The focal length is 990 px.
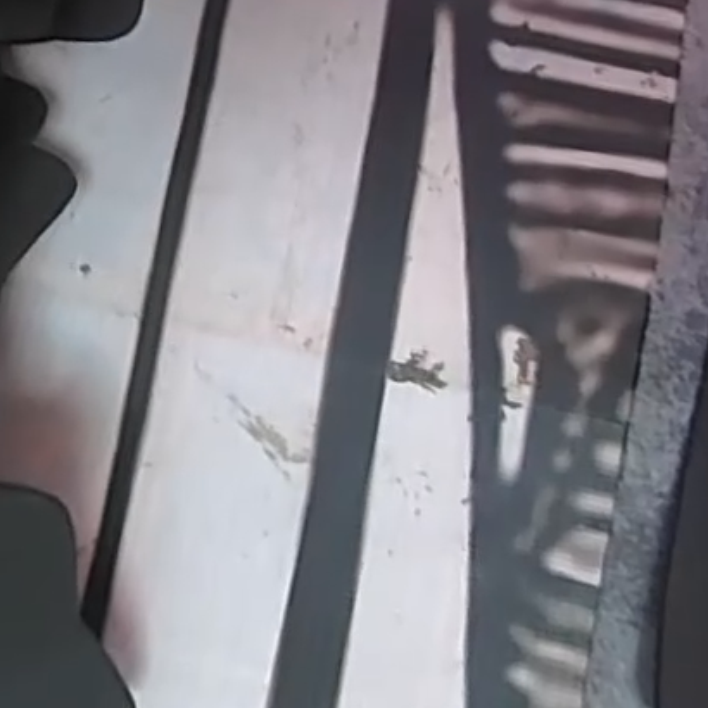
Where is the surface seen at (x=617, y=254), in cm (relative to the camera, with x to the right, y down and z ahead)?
(6.2, -2.3, 22.8)

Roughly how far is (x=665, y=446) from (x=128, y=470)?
0.12 metres

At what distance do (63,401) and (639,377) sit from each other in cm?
13.2

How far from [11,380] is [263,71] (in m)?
0.09

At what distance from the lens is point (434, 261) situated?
0.23m

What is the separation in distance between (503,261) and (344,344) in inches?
1.64

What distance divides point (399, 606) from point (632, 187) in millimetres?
110

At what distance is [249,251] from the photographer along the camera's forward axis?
0.770 ft

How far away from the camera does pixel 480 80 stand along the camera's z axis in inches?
9.24

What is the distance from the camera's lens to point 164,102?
0.790 ft

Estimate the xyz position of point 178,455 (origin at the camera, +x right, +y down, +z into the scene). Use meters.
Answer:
(-0.039, 0.022, 0.233)

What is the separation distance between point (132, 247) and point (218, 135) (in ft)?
0.11

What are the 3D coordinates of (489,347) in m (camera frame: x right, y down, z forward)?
(0.031, -0.002, 0.228)

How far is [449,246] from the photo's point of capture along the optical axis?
231 mm

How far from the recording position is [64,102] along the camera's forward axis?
0.24 meters

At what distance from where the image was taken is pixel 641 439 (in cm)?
22.1

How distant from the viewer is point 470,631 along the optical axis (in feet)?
0.73

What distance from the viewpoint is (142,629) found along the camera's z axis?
0.23 metres
